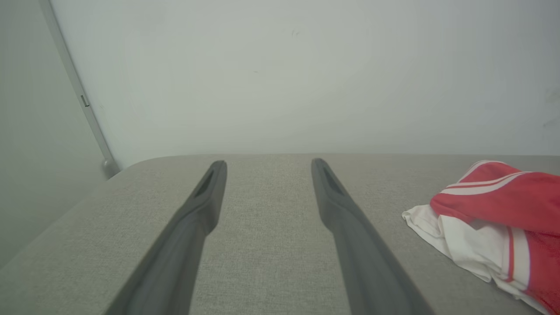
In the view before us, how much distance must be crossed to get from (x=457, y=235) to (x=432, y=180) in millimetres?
156

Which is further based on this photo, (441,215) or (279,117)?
(279,117)

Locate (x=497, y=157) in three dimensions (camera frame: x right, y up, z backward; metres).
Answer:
(0.492, -0.013, -0.458)

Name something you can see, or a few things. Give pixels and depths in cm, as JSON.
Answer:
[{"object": "garment", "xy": [494, 227], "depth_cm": 22.8}, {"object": "grey strip", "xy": [76, 87], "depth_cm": 63.2}]

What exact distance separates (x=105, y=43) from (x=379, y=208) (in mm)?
807

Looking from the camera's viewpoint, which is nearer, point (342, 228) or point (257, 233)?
point (342, 228)

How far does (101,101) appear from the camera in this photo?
0.677 m

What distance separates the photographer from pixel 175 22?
557 mm

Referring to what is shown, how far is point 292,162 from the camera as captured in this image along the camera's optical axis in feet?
1.492

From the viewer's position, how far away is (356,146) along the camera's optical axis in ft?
2.191

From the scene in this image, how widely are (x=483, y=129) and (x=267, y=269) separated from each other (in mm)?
756

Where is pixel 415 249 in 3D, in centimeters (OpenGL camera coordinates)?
(16.1, -11.5, -24.5)

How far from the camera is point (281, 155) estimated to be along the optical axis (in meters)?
0.489

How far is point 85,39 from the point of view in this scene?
23.19 inches

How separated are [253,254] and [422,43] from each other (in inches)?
24.80

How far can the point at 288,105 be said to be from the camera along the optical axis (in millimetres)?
630

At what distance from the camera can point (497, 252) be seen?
20.2 centimetres

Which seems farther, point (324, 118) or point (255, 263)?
point (324, 118)
